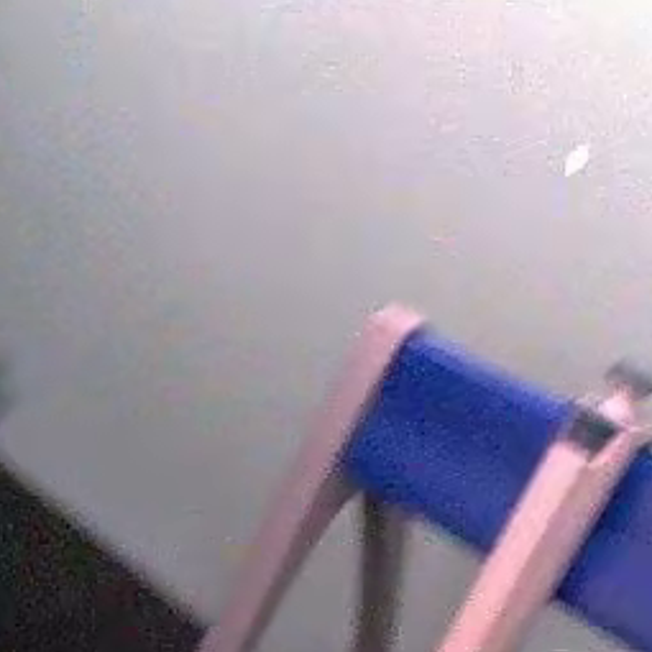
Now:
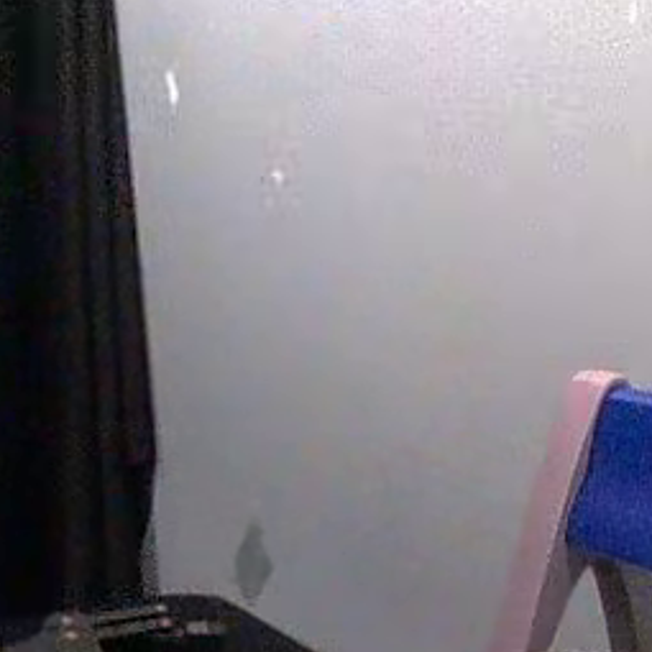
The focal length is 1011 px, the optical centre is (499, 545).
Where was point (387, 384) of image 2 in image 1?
[179, 249]
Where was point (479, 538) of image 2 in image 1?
[248, 428]
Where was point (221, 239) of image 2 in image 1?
[13, 32]
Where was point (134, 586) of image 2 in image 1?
out of view
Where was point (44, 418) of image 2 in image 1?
out of view
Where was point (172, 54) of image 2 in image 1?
out of view
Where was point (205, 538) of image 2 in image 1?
out of view
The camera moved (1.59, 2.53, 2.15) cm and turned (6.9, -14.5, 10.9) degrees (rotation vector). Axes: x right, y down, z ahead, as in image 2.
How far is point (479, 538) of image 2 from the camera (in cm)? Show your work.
In image 1: (248, 428)
Lens distortion: small
Corrected for the turn = (248, 428) rotated by (-6.9, 14.5, -10.9) degrees = (503, 576)
Parallax in y = 576 - 538 = 38 px
Pixels from centre = 576 - 545 = 31 px
Depth = (focal length * move down - pixels from centre * move ahead) / parallax = (1011 * 2.53 - 31 * 2.15) / 38 = (2557.83 - 66.65) / 38 = 2491.18 / 38 = 65.6 cm
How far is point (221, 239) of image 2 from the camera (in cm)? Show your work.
In image 1: (13, 32)
Lens distortion: too large to triangulate
Depth by eye: about 86.3 cm
